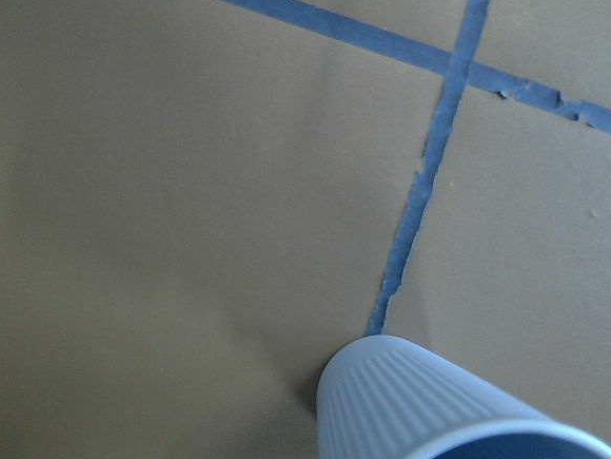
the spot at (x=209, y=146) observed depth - 20.3 cm.
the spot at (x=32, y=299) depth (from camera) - 20.1 cm.
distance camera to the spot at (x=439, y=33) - 21.0 cm.
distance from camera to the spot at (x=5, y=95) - 19.3 cm.
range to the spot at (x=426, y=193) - 21.5 cm.
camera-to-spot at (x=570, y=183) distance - 22.2 cm.
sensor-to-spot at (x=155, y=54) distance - 19.8 cm.
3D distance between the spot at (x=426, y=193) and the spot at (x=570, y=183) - 6.6 cm.
